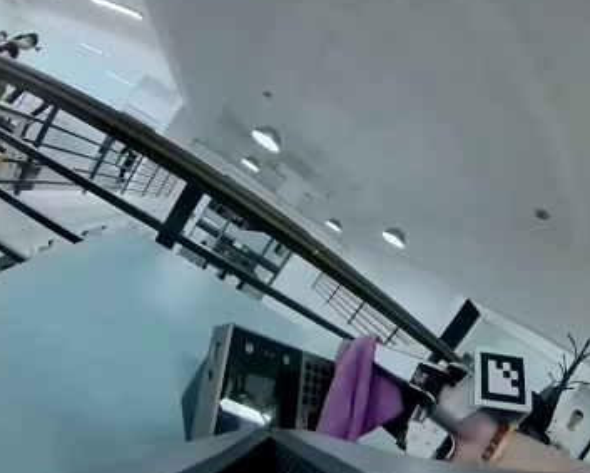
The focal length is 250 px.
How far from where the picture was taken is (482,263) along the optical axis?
3.959 meters

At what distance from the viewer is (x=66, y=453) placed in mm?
89

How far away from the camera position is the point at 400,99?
303.4 centimetres

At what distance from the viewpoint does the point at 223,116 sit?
534.8cm

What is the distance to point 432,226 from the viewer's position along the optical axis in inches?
171.16

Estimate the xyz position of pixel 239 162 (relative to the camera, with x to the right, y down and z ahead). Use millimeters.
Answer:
(-1424, -1978, 6694)

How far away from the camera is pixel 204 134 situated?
19.880 ft

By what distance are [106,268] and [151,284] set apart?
0.088 meters

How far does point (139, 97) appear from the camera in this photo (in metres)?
4.255

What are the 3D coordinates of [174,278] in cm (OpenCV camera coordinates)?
(-26.5, 8.4, 51.6)

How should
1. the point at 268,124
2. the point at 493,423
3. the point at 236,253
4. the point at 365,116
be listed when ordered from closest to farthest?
the point at 493,423 < the point at 365,116 < the point at 268,124 < the point at 236,253

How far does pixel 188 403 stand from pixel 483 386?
30.8cm

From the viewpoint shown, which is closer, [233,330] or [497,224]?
[233,330]

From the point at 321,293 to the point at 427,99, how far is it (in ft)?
17.836

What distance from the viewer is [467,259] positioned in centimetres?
423.2

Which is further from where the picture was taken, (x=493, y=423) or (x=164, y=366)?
(x=164, y=366)

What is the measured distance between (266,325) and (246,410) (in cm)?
45.1

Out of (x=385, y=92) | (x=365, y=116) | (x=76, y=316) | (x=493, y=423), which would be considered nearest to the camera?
(x=493, y=423)

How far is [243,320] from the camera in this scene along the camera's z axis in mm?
548

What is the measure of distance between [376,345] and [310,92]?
4.212m

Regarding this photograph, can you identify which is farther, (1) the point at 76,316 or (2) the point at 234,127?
(2) the point at 234,127

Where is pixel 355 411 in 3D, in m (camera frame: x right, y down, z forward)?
(0.069, 0.185, 0.226)

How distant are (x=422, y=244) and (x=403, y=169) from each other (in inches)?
70.95
